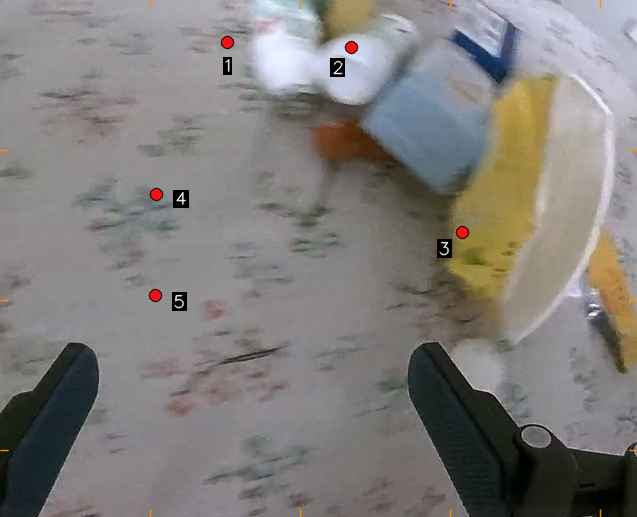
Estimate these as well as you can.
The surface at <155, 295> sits 17.7 cm from the camera.
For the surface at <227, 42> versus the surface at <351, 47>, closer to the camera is the surface at <351, 47>.
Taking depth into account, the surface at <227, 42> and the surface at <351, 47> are 8.9 cm apart.
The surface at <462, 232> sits 20.1 cm from the camera.
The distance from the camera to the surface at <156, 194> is 19.3 cm.
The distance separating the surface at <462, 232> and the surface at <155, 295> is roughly 14.4 cm.
